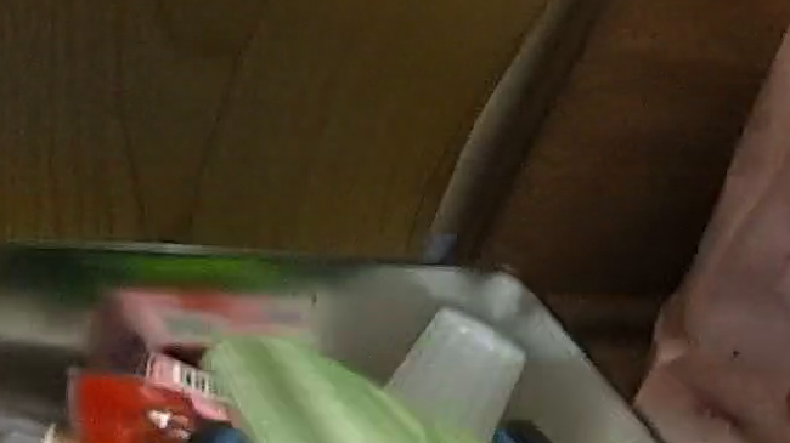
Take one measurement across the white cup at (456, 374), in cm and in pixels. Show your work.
True size ≈ 3.1 cm
Endpoints: (411, 349), (507, 404)
Size in the image = √((507 − 411)² + (404 − 349)²) = 111 px
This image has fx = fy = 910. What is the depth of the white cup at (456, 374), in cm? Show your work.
Distance = focal length × true size ÷ size in the image = 910 × 3.1 ÷ 111 = 25.4 cm
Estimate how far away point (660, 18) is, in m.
0.306
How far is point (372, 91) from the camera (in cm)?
29.3
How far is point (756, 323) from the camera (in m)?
0.306
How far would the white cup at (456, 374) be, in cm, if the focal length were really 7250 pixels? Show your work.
Distance = focal length × true size ÷ size in the image = 7250 × 3.1 ÷ 111 = 202.5 cm
